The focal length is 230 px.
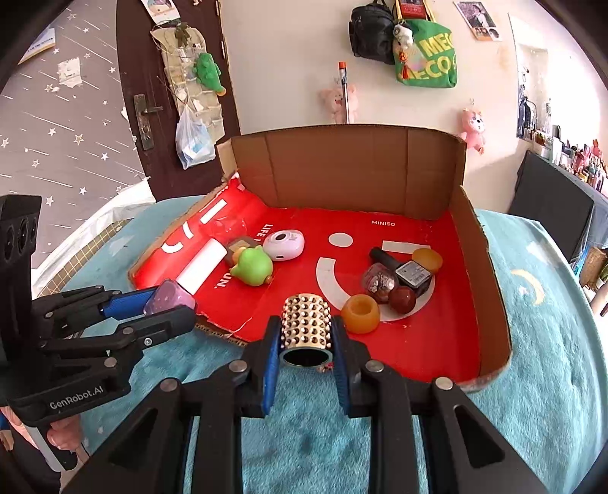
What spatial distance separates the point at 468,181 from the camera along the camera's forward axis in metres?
1.089

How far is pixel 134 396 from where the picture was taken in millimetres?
161

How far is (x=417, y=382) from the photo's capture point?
0.233 ft

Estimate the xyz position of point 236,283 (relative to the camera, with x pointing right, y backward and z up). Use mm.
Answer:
(-80, -267, -23)

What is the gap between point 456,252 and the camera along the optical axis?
23.1cm

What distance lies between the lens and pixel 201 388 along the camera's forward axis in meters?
0.071

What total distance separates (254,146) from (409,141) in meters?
0.236

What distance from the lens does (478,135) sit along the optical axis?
838 mm

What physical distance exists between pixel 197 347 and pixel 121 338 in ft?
0.422

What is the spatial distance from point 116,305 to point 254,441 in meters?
0.144

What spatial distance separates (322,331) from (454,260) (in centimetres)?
20.9

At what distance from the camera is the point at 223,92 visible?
97.0cm

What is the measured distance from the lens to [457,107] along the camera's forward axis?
2.776 feet

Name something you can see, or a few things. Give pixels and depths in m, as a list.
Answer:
- studded gold cylinder (306,327): 0.103 m
- black-capped dark bottle (409,272): 0.218 m
- cardboard tray (490,266): 0.139 m
- teal fuzzy cloth (304,437): 0.137 m
- amber disc (428,260): 0.232 m

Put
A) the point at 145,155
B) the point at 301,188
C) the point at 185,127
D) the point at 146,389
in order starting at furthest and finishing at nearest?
1. the point at 185,127
2. the point at 145,155
3. the point at 301,188
4. the point at 146,389

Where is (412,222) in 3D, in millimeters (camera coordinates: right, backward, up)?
(160, -316, 61)

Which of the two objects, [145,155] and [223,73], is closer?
[145,155]

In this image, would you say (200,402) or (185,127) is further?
(185,127)
